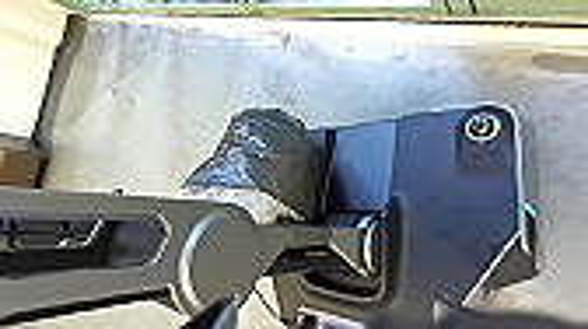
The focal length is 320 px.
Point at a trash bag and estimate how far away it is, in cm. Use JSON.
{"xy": [257, 173], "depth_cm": 61.1}
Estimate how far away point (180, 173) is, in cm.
164.9
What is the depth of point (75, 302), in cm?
24.0
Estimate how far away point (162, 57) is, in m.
1.99
